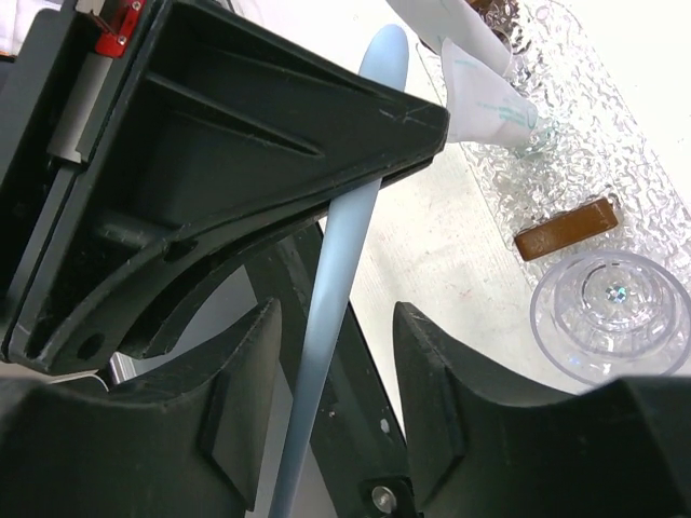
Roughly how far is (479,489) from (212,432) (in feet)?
0.147

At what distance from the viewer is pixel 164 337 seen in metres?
0.143

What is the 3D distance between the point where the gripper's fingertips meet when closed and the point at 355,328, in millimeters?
324

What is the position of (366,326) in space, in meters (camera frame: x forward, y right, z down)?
(0.461, 0.025, 0.074)

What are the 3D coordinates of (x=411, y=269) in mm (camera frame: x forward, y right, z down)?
(421, 68, 12)

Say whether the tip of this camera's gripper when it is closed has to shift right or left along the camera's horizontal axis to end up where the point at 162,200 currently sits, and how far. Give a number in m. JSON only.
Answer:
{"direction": "left", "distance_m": 0.046}

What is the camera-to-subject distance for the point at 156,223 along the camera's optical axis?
4.34 inches

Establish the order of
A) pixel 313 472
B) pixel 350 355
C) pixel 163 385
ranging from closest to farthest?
1. pixel 163 385
2. pixel 350 355
3. pixel 313 472

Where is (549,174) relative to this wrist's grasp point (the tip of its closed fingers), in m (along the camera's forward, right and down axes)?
(0.189, 0.167, -0.085)

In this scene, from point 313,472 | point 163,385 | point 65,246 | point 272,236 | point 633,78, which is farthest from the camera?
point 313,472

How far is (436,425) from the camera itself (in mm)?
85

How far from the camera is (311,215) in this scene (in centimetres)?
13.1

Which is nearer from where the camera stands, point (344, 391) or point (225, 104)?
point (225, 104)

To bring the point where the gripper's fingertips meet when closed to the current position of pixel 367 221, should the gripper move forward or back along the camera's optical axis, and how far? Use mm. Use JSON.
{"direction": "back", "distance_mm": 24}

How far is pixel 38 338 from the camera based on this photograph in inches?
3.91

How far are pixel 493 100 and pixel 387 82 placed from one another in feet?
0.429

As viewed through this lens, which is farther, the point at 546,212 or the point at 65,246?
the point at 546,212

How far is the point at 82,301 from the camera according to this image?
0.099m

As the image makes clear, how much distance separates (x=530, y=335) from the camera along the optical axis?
1.186 ft

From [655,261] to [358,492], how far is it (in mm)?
376

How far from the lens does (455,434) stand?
72 mm

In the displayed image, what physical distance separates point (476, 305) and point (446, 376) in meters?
0.322

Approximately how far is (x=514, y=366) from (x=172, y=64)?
0.358m

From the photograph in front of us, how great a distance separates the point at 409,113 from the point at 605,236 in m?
0.274

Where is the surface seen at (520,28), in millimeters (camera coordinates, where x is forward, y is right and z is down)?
(336, 142, -183)

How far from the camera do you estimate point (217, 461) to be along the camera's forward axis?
0.251 ft
